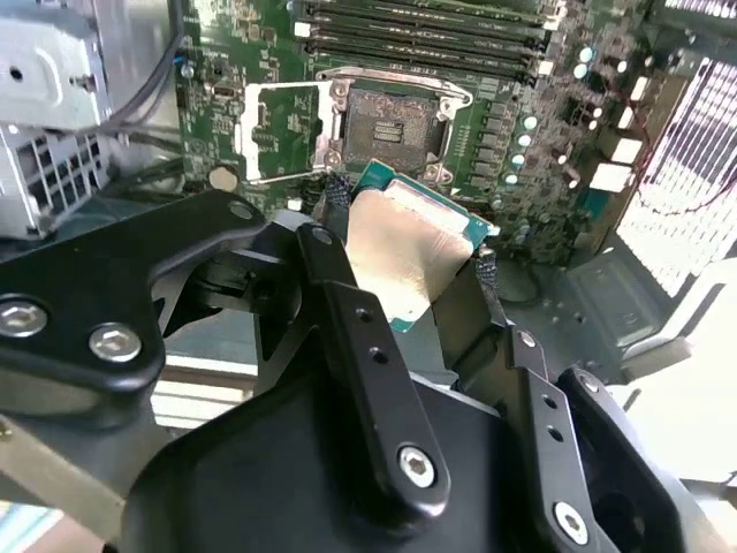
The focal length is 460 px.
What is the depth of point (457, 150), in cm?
31.9
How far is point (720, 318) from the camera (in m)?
0.23
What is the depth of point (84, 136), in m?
0.31
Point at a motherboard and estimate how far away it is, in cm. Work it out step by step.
Location: (495, 100)
Opposite edges: (182, 132), (641, 132)
Span in pixels = 641 − 182 = 459 px
Physical span ≈ 30.6 cm
Distance from the camera = focal length × physical span ÷ span in pixels = 460 × 30.6 ÷ 459 = 30.7 cm
